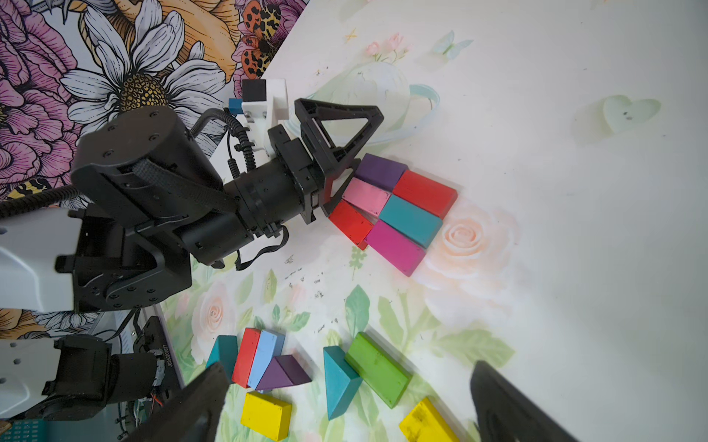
Along the gripper's axis, how far is the teal block at column 412, row 220 ahead of the jaws, in cm? Tell me briefly. Answer: Around 17.2 centimeters forward.
Where does the teal block at column 412, row 220 sit laterally compared with the fingertips, in cm? Tell me briefly. Answer: Something like 6.5 centimeters to the right.
What is the fingertip distance to the red block at column 350, row 223, in cm? Tell me briefly. Answer: I'd put it at 20.8 centimeters.
What's the along-axis gap between the gripper tips and the magenta block at column 394, row 246, in cm? Tell me briefly. Answer: Something like 16.1 centimeters.
What's the horizontal offset of the pink block at column 365, row 196 from the tool tip in this view, in cm? Tell me briefly. Answer: Something like 1.9 centimeters to the right.
Left or right of the claw is the magenta block at column 394, row 246? Tell me briefly. Answer: Easy: right.
How much does the wrist need to advance for the fingertips to be even with the pink block at column 365, row 196, in cm? Tell me briefly. Answer: Looks like 21.7 centimeters.
